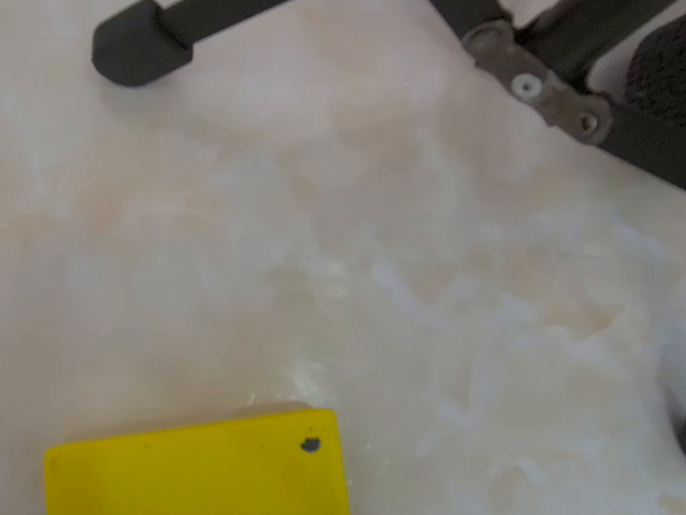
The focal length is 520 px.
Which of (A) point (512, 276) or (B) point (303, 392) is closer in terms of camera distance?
(B) point (303, 392)

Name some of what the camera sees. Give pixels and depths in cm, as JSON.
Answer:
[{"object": "loose yellow brick", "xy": [200, 513], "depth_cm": 9.4}]

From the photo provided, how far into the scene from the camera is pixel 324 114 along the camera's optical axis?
0.137 meters

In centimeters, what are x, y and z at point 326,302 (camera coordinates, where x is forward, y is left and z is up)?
(12.7, 0.5, -1.0)

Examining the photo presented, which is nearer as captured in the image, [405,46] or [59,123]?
[59,123]

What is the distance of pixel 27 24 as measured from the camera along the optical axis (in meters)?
0.116

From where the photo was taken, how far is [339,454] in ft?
0.348

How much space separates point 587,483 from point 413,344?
0.169 ft

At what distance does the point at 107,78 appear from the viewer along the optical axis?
11.6 cm

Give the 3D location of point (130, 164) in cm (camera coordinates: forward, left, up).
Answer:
(11.8, 5.1, 2.1)

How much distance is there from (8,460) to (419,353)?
0.321 ft

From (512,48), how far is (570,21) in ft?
0.034

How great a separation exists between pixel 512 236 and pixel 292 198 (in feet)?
0.185

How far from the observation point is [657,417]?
0.149m

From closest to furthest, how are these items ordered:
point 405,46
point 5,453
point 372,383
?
point 5,453
point 372,383
point 405,46

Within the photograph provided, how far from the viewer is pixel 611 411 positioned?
5.73 inches

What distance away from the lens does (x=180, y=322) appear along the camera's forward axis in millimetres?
114

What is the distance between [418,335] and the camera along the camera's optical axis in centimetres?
13.3
